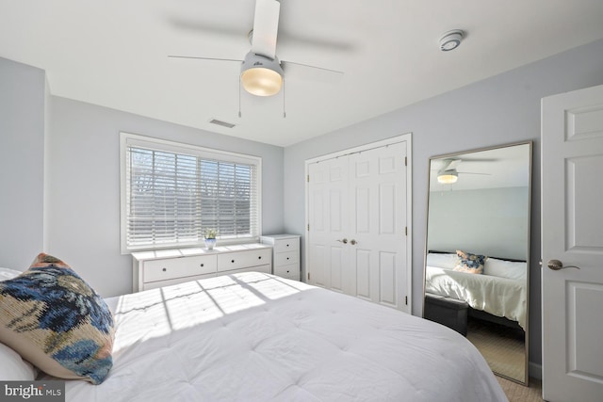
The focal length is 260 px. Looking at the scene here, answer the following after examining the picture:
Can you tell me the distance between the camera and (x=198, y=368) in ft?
3.35

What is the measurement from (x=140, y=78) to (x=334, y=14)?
176 centimetres

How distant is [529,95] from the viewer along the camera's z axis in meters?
2.12

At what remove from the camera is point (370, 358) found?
1071 millimetres

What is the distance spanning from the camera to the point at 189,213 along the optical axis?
3582 mm

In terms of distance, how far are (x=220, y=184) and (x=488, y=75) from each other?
3.40 m

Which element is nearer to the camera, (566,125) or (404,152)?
(566,125)

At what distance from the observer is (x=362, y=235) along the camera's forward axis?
10.9 ft

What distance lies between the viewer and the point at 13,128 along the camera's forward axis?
78.7 inches

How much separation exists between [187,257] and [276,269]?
4.33ft

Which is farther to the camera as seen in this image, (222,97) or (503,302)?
(222,97)

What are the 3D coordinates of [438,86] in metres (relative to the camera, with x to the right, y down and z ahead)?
(1.30, -1.09, 2.46)

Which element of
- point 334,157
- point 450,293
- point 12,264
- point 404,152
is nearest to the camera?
point 12,264

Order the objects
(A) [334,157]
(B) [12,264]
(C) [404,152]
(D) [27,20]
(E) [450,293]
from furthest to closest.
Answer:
1. (A) [334,157]
2. (C) [404,152]
3. (E) [450,293]
4. (B) [12,264]
5. (D) [27,20]

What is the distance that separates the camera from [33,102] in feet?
6.86

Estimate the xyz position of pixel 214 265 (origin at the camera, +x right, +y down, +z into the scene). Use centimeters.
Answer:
(-109, 80, 325)

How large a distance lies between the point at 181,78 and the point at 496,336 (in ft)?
11.4

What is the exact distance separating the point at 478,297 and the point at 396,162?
1.55m

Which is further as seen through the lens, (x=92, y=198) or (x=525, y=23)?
(x=92, y=198)

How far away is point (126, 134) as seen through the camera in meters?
3.03

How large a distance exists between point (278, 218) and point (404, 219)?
2224 millimetres

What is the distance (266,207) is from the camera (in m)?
4.34

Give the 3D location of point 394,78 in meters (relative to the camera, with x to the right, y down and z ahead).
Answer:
(0.83, -1.09, 2.32)
